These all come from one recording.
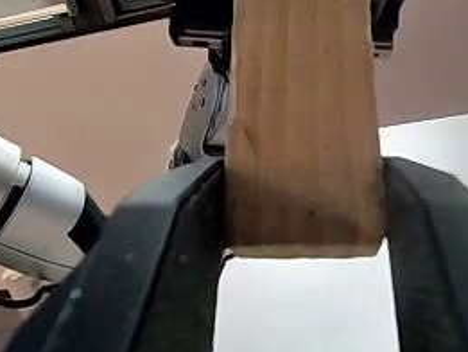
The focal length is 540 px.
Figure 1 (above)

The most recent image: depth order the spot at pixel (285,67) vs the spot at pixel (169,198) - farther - the spot at pixel (285,67)
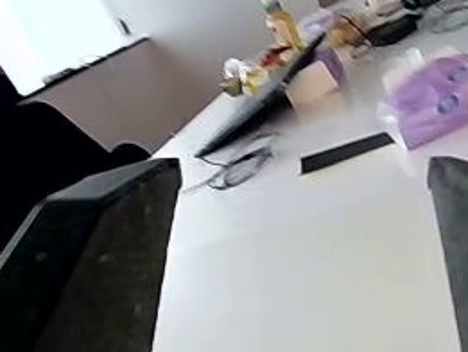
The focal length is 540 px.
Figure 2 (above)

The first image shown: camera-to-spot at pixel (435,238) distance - 6.8 centimetres
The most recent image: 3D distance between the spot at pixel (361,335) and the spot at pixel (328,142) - 39.0 centimetres
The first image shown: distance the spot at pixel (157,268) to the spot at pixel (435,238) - 3.5 centimetres
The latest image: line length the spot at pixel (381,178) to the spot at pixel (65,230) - 51.4 centimetres
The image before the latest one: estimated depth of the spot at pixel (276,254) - 10.4 centimetres
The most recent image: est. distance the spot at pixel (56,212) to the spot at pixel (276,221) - 52.2 centimetres
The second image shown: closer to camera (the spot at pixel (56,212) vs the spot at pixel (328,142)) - the spot at pixel (56,212)
